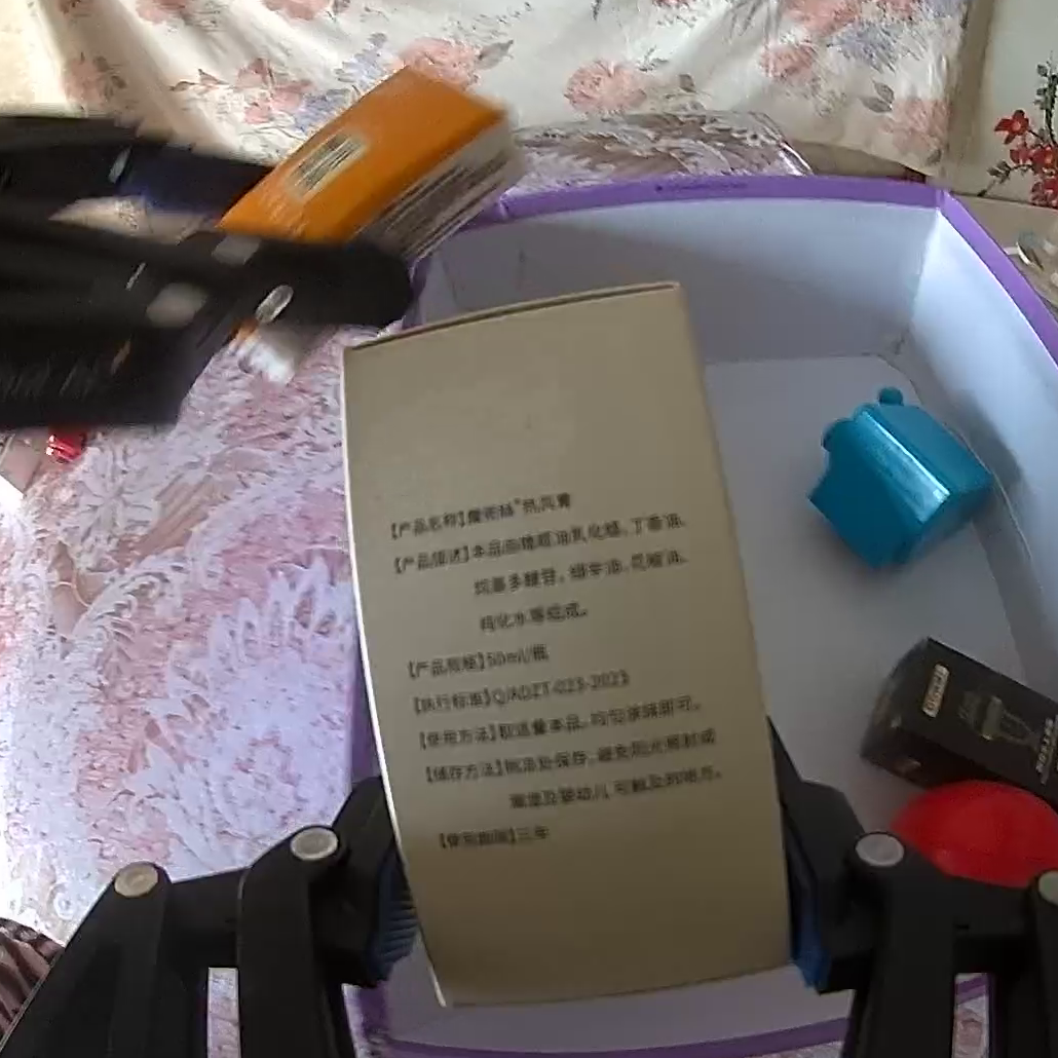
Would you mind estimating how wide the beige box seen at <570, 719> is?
Approx. 0.050 meters.
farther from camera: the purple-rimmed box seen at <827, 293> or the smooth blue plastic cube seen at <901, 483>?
The purple-rimmed box.
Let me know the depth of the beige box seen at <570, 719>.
Approx. 0.079 meters.
